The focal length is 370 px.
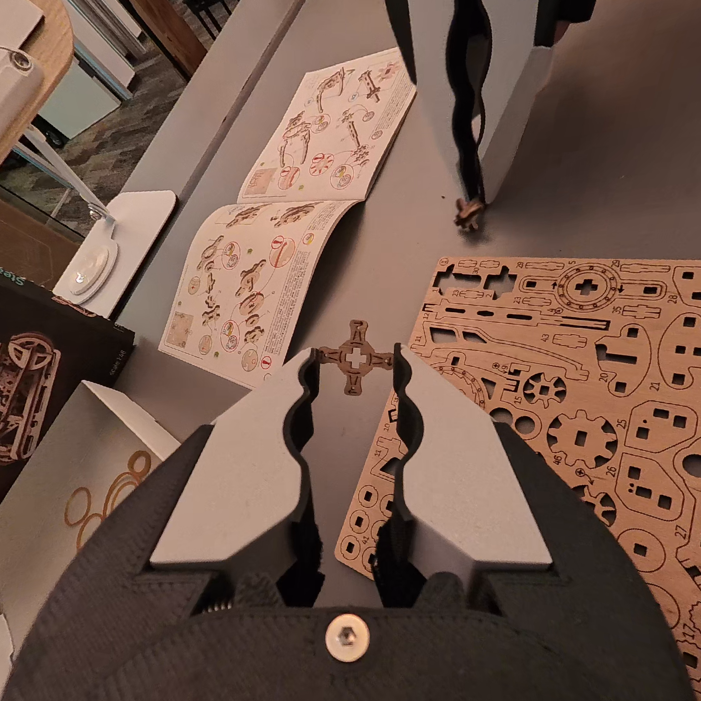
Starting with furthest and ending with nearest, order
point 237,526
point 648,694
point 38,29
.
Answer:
point 38,29
point 237,526
point 648,694

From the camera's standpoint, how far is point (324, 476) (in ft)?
0.610

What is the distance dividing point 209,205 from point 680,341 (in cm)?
37.5

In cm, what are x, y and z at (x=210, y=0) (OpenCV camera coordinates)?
(-67.5, -168.4, 196.6)

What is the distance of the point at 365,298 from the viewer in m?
0.224

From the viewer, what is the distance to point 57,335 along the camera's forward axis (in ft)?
0.921

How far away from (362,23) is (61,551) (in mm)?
511

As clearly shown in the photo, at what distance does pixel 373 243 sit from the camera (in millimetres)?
242

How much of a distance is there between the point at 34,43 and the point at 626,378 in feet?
1.483

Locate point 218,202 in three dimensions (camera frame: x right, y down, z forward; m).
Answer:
(-0.125, -0.138, 0.365)

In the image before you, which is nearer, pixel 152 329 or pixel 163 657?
pixel 163 657

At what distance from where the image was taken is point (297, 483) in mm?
76

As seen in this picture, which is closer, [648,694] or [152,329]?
[648,694]

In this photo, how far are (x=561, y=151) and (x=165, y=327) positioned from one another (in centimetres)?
30.7

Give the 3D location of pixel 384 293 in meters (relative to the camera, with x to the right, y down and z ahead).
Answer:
(0.020, -0.032, 0.219)

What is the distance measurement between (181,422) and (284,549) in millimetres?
217

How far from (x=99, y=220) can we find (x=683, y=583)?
601mm

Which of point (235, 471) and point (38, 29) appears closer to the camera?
point (235, 471)

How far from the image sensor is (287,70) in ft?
1.340

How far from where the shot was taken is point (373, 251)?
0.783 feet

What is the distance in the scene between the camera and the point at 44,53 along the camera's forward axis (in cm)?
30.8

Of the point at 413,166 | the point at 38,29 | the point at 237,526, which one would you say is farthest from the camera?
the point at 38,29

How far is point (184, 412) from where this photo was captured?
0.854 ft
